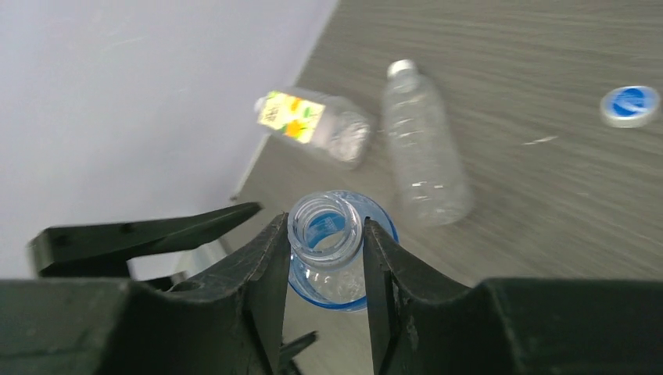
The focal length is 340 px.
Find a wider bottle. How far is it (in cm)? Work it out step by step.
Position in the image: (320, 123)
Endpoints: (302, 148), (326, 94)
Apparent span = sqrt((326 - 302)^2 + (148 - 94)^2) = 59 px
Physical span: about 7.4 cm
Distance = focal length * physical span / apparent span = 340 * 7.4 / 59 = 42.6 cm
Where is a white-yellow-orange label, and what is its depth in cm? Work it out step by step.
Position in the image: (291, 115)
Endpoints: (282, 133), (297, 97)
Apparent span = sqrt((297 - 282)^2 + (133 - 97)^2) = 39 px
Physical span: about 5.1 cm
Distance = focal length * physical span / apparent span = 340 * 5.1 / 39 = 44.5 cm
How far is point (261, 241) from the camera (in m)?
0.112
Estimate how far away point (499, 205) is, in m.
0.321
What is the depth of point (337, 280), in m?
0.154
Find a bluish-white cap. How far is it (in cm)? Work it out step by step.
Position in the image: (632, 103)
Endpoints: (630, 86), (630, 127)
Apparent span = 127 - 86 = 41 px
Physical span: about 3.2 cm
Distance = focal length * physical span / apparent span = 340 * 3.2 / 41 = 26.5 cm
